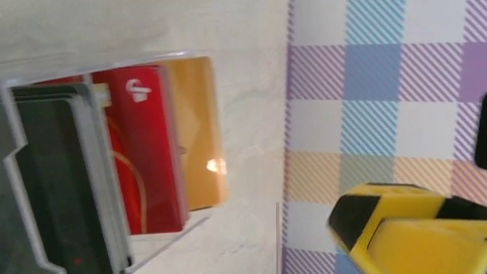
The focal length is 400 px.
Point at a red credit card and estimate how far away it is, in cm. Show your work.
Position in the image: (139, 111)
Edges: (126, 67), (166, 232)
Apparent size = sqrt((166 - 126)**2 + (232 - 67)**2) = 170 px
Actual size ~ 8.6 cm
Distance = focal length * actual size / apparent size = 400 * 8.6 / 170 = 20.2 cm
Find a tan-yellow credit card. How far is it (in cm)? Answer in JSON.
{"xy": [191, 76], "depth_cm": 20.7}
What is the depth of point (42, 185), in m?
0.16
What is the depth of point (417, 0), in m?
0.60
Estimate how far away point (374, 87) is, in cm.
63.7
